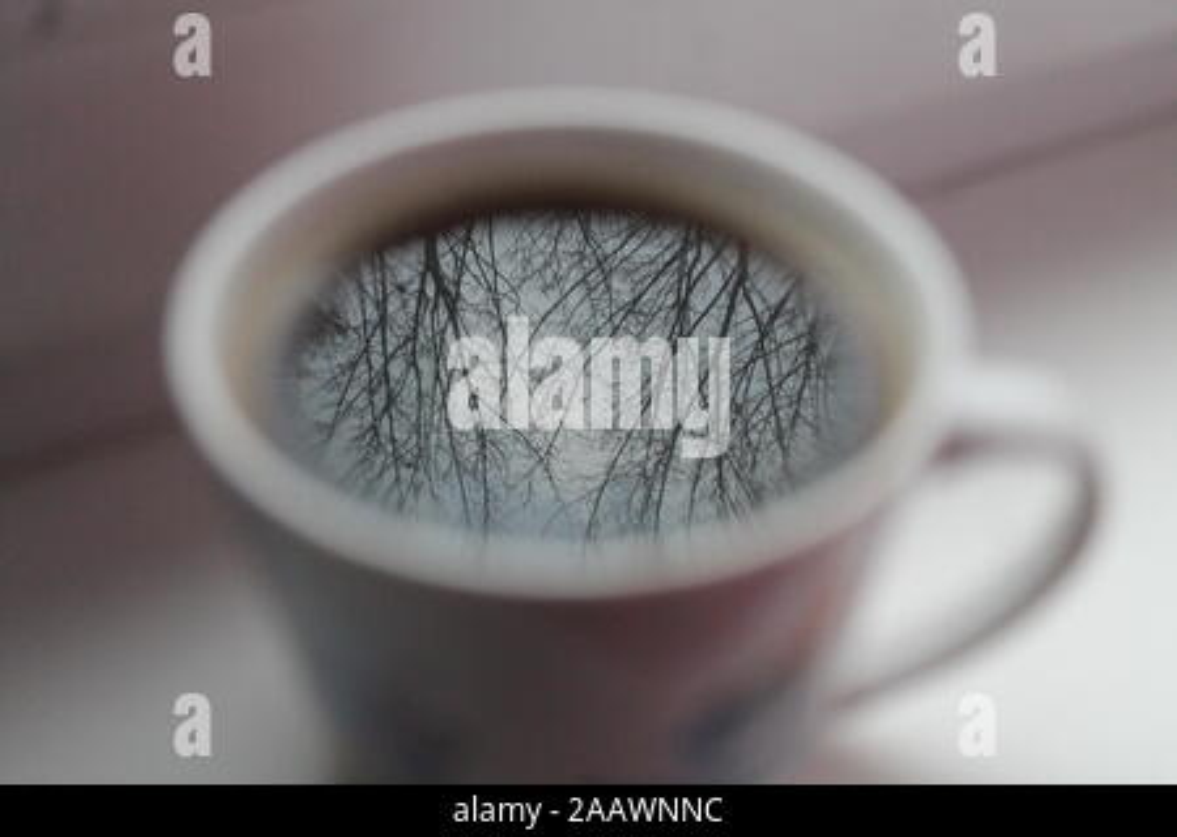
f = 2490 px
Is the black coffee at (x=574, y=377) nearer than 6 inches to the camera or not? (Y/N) N
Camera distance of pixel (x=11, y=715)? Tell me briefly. I'd say 12.3 inches.
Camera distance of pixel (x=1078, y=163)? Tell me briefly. Estimated at 14.4 inches.
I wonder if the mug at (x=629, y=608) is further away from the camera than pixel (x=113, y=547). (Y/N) N
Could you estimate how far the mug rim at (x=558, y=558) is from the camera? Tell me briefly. I'd say 10.3 inches.
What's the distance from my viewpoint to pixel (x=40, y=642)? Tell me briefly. 12.4 inches from the camera.
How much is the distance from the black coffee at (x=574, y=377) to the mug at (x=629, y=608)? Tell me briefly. Approximately 1.8 inches.
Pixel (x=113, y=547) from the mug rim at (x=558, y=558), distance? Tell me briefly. approx 3.4 inches
